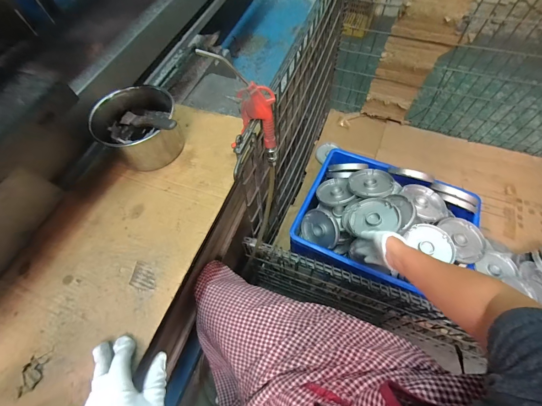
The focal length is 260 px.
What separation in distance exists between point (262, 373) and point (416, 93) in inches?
51.30

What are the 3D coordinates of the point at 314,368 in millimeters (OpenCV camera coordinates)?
(64, 243, 380)

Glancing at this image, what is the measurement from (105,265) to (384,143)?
1.32 m

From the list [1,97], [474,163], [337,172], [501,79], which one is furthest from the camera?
[474,163]

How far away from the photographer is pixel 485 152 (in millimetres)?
1243

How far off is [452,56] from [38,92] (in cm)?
129.8

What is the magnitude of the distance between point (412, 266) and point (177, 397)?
2.884 ft

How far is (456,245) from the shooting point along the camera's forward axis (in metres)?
0.75

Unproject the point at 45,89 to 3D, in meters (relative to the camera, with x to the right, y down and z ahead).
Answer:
(-0.320, -0.161, 0.367)

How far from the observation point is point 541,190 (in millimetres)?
1175

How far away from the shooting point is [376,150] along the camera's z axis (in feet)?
4.39

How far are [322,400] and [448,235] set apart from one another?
62.3 cm

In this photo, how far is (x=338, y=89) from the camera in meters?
1.37

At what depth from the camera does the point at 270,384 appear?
1.262 ft

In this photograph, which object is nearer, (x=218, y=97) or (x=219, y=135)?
(x=219, y=135)

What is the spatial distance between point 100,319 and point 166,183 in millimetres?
244

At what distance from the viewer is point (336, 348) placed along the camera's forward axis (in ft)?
1.30

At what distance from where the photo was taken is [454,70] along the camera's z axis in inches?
42.20

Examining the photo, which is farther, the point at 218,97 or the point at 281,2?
the point at 281,2

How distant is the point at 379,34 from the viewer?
104.4 centimetres

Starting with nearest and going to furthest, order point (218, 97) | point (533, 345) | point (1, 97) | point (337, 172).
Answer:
point (533, 345)
point (1, 97)
point (218, 97)
point (337, 172)

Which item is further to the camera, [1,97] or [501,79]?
[501,79]

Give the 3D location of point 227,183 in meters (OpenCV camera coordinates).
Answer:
(-0.080, -0.036, 0.475)
